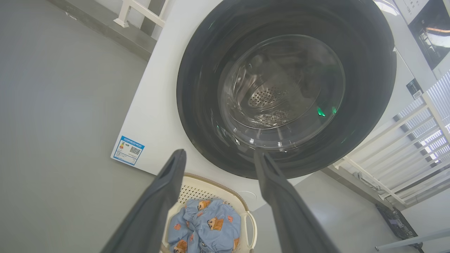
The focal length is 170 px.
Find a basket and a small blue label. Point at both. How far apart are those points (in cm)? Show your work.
Basket: pixel (199, 188), depth ≈ 55.3 cm
Small blue label: pixel (128, 150), depth ≈ 50.5 cm
Offset across the image ≈ 23.8 cm
Depth offset = 55.3 - 50.5 = 4.8 cm
Total distance = sqrt(offset across the image^2 + depth offset^2) = sqrt(23.8^2 + 4.8^2) = 24.3 cm
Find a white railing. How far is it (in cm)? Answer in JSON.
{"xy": [388, 158], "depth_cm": 150.1}
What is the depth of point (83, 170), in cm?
47.9
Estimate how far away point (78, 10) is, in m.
0.858
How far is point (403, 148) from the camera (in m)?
1.427
